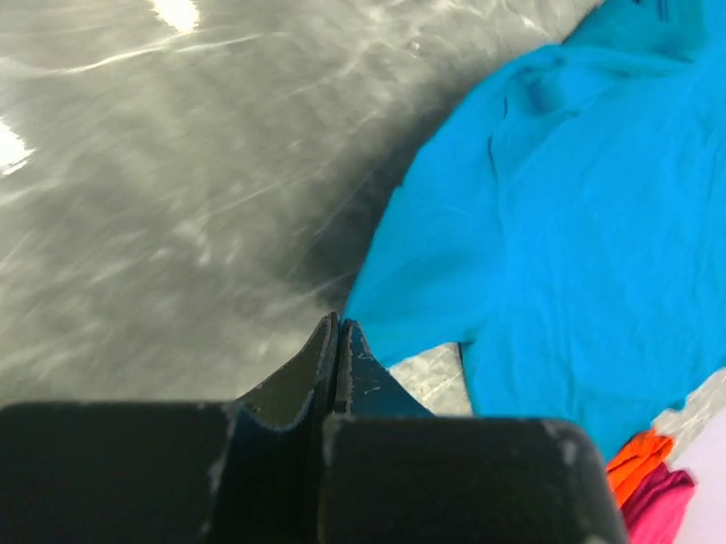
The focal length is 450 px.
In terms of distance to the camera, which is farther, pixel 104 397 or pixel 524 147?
pixel 524 147

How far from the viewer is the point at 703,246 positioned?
422 mm

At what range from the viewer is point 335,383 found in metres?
0.094

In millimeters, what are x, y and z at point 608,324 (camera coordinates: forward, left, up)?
(400, -224, -45)

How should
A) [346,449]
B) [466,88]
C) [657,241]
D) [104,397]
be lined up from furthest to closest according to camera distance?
[657,241] → [466,88] → [104,397] → [346,449]

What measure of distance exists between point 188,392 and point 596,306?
328 mm

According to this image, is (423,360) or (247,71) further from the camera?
(423,360)

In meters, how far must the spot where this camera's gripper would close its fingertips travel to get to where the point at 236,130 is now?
0.106

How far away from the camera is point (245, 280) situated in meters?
0.227

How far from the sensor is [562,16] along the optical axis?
0.841 feet

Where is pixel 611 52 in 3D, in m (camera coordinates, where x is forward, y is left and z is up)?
(0.270, -0.154, 0.137)

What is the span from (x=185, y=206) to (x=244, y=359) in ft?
0.303

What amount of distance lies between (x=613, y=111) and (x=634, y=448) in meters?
0.478

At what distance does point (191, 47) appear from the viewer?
174 mm

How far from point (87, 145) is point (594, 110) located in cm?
29.3

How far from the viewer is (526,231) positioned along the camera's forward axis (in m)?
0.297

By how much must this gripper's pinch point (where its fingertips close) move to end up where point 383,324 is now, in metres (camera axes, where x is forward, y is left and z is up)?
(0.099, -0.019, -0.010)

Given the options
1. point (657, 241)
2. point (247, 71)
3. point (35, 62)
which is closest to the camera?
point (35, 62)

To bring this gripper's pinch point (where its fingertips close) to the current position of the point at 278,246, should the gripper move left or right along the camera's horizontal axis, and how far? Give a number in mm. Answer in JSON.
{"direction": "left", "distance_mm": 37}

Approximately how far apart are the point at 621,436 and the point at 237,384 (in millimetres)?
489

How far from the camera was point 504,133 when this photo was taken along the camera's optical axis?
0.259 meters

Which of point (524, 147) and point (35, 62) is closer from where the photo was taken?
point (35, 62)

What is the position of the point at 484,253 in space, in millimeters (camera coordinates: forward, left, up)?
(272, -76, 13)

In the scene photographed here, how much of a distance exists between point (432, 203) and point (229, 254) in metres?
0.107

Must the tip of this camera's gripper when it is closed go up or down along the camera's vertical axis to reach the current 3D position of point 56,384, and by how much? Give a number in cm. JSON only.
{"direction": "down", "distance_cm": 3.3}

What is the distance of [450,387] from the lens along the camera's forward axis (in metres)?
0.349

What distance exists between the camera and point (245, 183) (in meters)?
0.207
